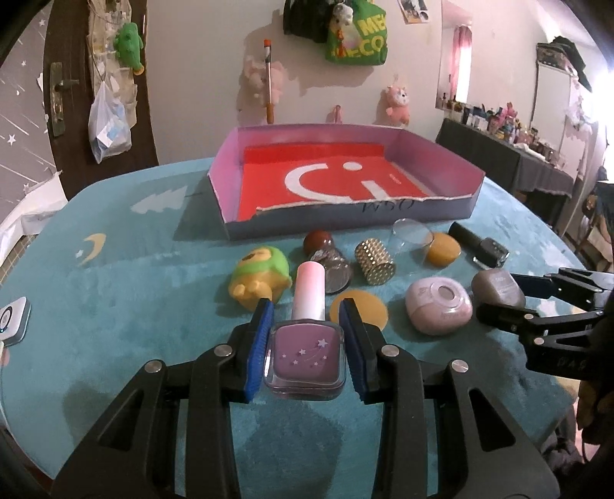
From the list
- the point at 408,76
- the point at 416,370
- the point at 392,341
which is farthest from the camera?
the point at 408,76

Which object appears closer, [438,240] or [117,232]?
[438,240]

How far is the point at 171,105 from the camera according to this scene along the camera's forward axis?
0.985 metres

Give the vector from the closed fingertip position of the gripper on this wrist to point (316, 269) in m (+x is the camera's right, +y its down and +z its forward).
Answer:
(0.007, -0.021, 0.002)

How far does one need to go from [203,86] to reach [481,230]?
52.49 inches

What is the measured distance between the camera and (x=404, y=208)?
224 millimetres

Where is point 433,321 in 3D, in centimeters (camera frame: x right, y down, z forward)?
(8.3, 4.9, 13.0)

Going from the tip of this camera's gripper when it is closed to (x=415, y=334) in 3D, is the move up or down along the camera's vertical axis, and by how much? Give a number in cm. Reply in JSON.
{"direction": "down", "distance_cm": 2.8}

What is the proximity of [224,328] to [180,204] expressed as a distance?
20.4cm

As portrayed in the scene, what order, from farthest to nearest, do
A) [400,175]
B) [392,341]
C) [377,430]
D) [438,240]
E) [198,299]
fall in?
[400,175], [438,240], [198,299], [392,341], [377,430]

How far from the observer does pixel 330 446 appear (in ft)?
0.294

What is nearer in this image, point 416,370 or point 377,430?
point 416,370

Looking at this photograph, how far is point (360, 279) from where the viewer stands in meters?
0.186

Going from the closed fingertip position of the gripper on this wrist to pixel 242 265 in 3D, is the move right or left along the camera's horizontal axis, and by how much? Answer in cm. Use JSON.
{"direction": "left", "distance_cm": 4.0}

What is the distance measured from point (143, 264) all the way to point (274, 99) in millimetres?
1086

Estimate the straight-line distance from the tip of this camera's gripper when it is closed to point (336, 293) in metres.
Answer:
0.048

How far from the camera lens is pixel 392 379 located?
62 mm

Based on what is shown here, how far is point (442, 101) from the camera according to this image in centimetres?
117.3

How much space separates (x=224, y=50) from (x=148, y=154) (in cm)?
69.8

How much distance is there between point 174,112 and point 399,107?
4.157 ft

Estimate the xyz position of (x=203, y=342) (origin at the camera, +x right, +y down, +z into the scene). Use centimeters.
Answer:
(-6.7, 6.4, 13.7)

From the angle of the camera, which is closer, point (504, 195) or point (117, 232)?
point (117, 232)

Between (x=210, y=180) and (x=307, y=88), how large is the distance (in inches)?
46.81

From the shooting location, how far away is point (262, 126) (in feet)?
1.147

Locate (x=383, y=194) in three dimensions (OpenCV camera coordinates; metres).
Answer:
(0.105, -0.067, 0.299)

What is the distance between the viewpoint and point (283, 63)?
0.958 meters

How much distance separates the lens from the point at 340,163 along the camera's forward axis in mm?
385
